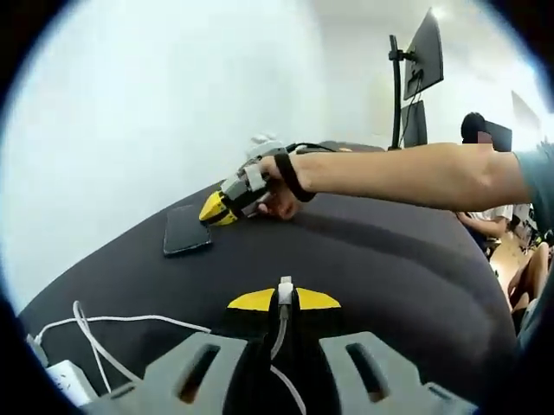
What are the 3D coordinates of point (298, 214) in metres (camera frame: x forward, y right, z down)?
(0.340, 0.032, 0.012)

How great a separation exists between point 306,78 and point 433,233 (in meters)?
1.226

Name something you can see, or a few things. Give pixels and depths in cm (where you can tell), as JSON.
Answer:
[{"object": "dark phone", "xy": [187, 229], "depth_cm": 29.0}, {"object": "seated person", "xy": [492, 226]}, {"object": "charging cable", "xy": [112, 319]}, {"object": "black table", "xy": [372, 258], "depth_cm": 22.1}, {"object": "white power strip", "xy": [66, 379]}, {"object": "stand", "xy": [396, 95], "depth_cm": 61.6}]

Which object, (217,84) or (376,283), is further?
(217,84)

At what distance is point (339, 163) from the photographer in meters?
0.228

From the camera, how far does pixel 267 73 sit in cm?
63.3

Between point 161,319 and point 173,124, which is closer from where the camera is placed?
point 161,319

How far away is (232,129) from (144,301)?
1.788 ft

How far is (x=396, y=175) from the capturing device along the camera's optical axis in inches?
7.52

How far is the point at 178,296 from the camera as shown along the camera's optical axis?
0.165m

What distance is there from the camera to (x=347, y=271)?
0.206m

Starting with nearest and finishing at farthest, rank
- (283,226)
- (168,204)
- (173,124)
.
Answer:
(283,226)
(173,124)
(168,204)

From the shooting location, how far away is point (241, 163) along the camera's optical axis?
2.086 ft

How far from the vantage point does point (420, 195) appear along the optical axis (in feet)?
0.600

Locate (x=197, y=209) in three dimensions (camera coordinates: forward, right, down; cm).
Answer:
(35.8, -17.4, 0.2)

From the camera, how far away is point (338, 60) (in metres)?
1.481

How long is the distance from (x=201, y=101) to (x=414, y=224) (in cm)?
58.5

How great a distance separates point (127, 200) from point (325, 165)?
0.379m
